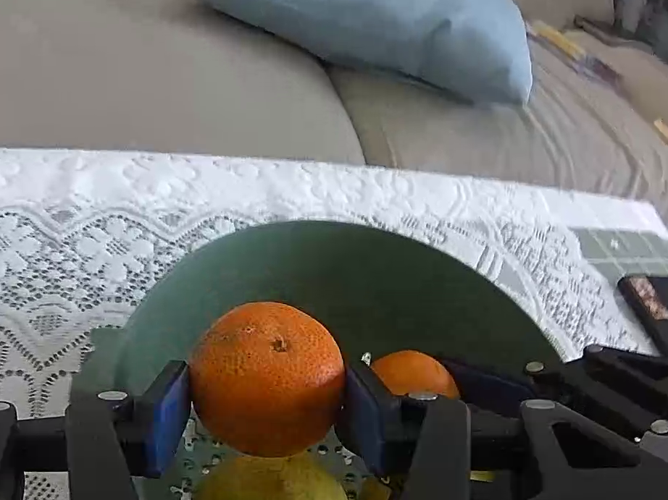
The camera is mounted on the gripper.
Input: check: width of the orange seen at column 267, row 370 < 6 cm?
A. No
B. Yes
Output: B. Yes
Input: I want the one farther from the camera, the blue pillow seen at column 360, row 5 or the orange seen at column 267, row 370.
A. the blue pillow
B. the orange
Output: A. the blue pillow
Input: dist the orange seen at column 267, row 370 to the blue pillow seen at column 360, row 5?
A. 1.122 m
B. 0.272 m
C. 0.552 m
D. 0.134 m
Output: C. 0.552 m
